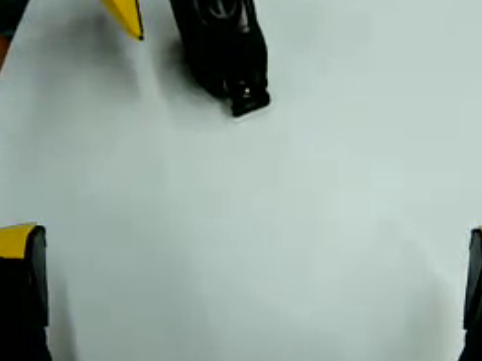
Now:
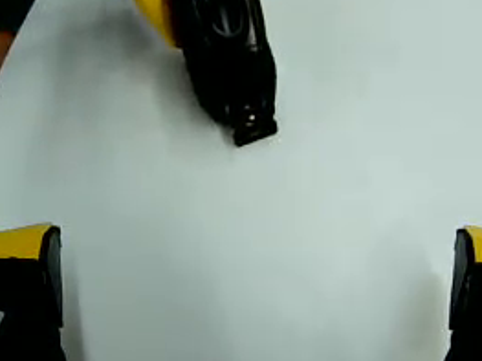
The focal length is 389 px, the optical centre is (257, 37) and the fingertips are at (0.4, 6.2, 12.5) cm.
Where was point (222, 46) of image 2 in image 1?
[217, 27]
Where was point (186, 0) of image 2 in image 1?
out of view
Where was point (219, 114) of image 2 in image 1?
[216, 89]
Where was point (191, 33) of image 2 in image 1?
[190, 17]
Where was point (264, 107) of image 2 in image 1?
[258, 82]
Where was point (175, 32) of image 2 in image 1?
[175, 16]
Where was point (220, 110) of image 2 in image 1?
[218, 86]
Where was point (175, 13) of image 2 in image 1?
out of view
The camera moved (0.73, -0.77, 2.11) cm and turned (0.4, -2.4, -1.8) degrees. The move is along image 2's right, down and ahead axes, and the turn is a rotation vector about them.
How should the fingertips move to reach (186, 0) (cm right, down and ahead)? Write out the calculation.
Match in image 1: out of view, so can't triangulate
Depth ≈ 20.8 cm
Right of the camera = (x - centre x) × depth / focal length = (186 - 257) × 20.8 / 389 = -3.8 cm
Down from the camera = (y - centre y) × depth / focal length = (0 - 37) × 20.8 / 389 = -2.0 cm
From the fingertips = (right, down, depth) - fingertips = (-3.8, -2.0, 20.8) - (0.4, 6.2, 12.5) = (-4.2, -8.2, 8.3) cm
Between the fingers? no
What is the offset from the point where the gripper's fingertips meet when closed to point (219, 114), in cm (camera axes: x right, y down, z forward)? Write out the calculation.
Match in image 1: (216, 89)
Lens distortion: too large to triangulate
Depth ≈ 21.5 cm
Right of the camera = (x - centre x) × depth / focal length = (219 - 257) × 21.5 / 389 = -2.1 cm
Down from the camera = (y - centre y) × depth / focal length = (114 - 37) × 21.5 / 389 = 4.3 cm
From the fingertips = (right, down, depth) - fingertips = (-2.1, 4.3, 21.5) - (0.4, 6.2, 12.5) = (-2.5, -1.9, 9.0) cm
Between the fingers? no
